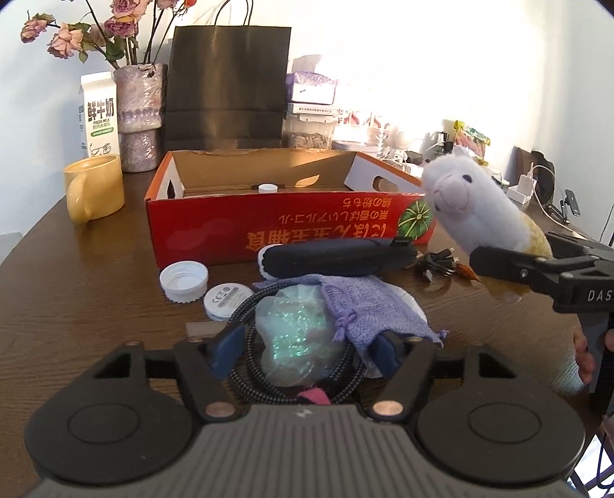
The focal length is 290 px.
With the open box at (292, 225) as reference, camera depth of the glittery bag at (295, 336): closer.
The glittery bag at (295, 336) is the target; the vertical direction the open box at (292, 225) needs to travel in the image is down.
